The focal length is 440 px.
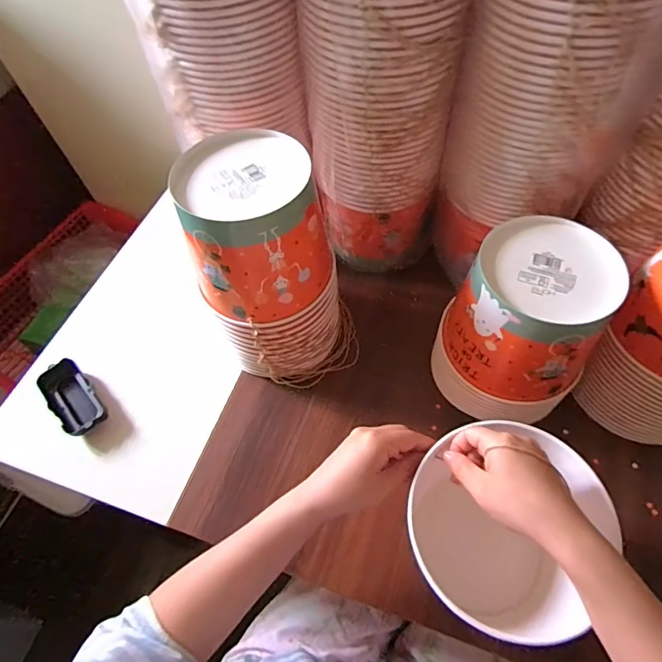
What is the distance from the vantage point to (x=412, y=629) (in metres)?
0.568

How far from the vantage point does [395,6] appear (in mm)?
368

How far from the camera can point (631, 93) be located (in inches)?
15.06

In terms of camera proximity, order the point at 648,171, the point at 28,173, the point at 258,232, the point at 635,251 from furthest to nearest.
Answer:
the point at 28,173, the point at 635,251, the point at 648,171, the point at 258,232

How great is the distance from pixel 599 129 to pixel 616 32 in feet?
0.280

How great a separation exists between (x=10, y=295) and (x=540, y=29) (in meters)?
1.108

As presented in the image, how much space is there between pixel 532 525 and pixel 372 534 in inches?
8.22

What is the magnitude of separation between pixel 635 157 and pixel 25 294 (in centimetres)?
117.6

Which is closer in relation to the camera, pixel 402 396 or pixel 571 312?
pixel 571 312

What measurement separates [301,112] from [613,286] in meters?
0.386

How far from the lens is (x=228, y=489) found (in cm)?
50.9

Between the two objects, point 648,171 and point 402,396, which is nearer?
point 648,171

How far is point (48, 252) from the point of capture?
104.3cm

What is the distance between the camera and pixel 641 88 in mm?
385

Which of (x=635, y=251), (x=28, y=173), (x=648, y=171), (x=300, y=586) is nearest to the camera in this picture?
(x=648, y=171)

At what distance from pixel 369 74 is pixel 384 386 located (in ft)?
1.160

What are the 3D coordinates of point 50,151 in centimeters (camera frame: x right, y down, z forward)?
(-66.8, -42.8, 105.2)

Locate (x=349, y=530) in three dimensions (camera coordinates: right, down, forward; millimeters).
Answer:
(20, 219, 482)

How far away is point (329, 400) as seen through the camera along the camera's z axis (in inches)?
22.29

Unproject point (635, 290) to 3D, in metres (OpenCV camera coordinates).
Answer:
(0.301, -0.040, 0.437)

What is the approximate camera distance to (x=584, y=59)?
14.11 inches

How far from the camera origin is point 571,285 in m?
0.411

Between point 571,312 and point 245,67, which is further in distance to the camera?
point 245,67
